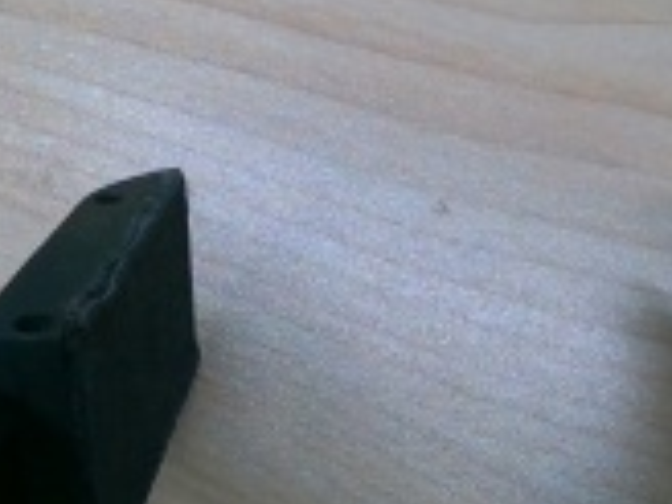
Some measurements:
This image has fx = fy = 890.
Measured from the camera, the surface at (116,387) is 0.069 m away.
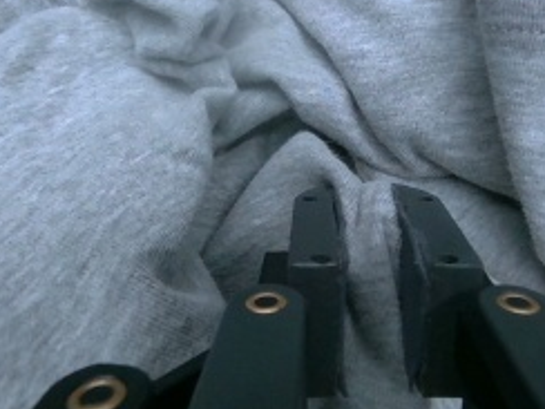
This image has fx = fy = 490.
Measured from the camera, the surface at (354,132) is 0.130 m away.
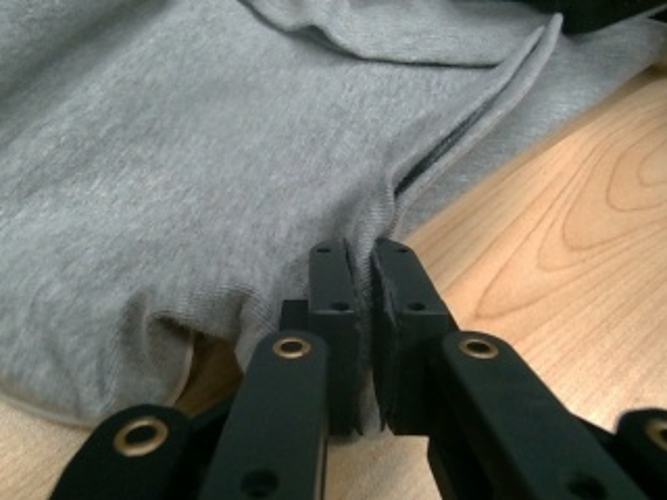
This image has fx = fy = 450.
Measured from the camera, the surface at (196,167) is 0.134 m away.
